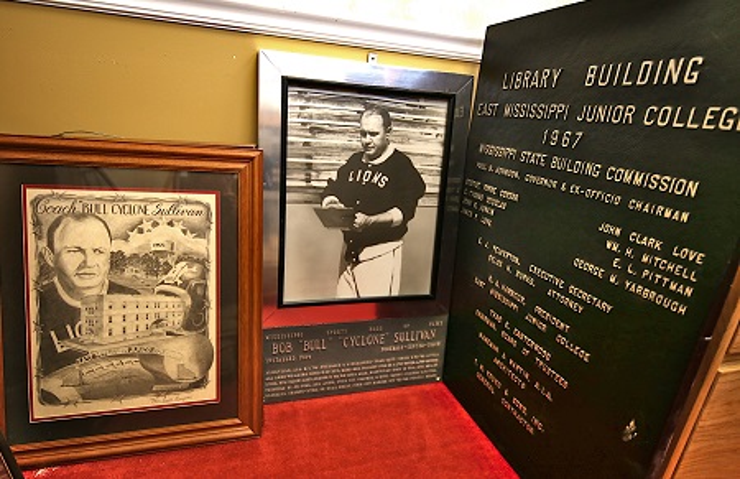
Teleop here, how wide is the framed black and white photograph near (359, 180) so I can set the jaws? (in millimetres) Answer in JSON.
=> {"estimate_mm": 279}
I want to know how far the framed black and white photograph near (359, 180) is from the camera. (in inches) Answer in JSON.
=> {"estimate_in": 33.5}
